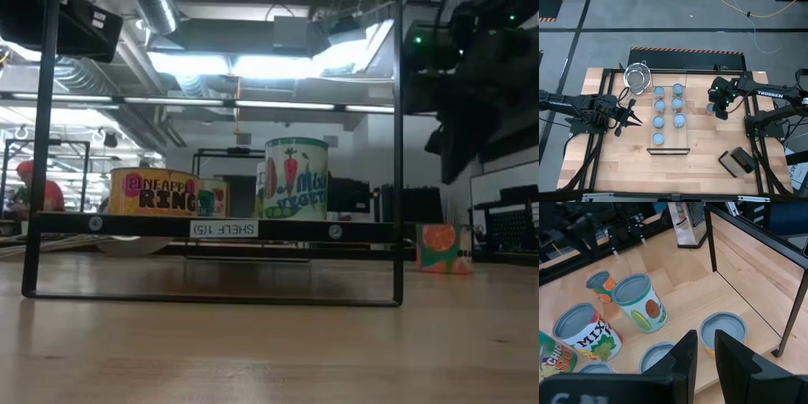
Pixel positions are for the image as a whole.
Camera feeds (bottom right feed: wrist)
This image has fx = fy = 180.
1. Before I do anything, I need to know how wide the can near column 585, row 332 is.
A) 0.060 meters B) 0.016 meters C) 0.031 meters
A) 0.060 meters
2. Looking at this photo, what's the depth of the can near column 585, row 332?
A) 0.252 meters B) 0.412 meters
A) 0.252 meters
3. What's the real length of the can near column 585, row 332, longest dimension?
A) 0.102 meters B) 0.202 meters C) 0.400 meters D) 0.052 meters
A) 0.102 meters
